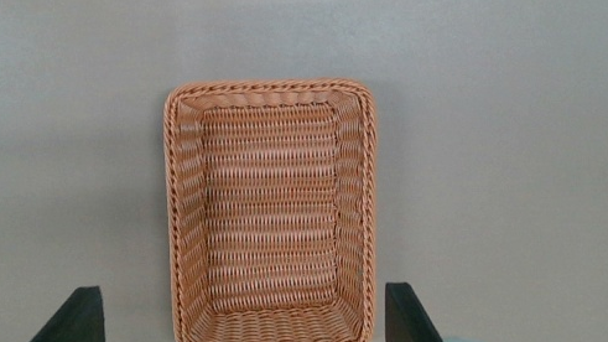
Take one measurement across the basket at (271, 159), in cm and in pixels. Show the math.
Real size ≈ 24.2 cm
Opposite edges: (170, 221), (373, 218)
Apparent size = √((373 - 170)² + (221 - 218)²) = 203 px
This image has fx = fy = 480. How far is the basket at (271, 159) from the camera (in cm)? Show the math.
Distance from the camera = focal length × real size / apparent size = 480 × 24.2 / 203 = 57.2 cm
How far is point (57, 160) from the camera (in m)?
0.616
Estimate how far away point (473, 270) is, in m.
0.641
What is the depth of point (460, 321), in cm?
64.8
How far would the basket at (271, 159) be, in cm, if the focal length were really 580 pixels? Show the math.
Distance from the camera = focal length × real size / apparent size = 580 × 24.2 / 203 = 69.1 cm
